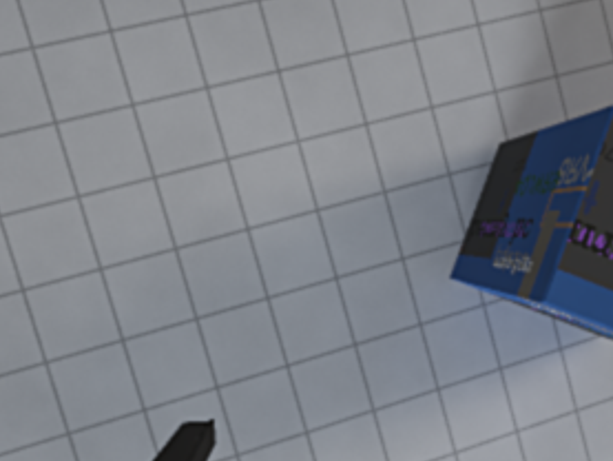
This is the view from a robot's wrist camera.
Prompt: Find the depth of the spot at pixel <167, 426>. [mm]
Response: 286 mm

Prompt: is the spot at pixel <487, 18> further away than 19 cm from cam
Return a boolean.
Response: true

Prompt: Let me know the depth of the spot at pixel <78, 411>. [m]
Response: 0.284 m

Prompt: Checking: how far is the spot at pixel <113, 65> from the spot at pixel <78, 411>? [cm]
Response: 12.8 cm

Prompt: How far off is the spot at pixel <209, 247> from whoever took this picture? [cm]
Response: 28.7 cm

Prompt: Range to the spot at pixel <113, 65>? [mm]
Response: 284 mm

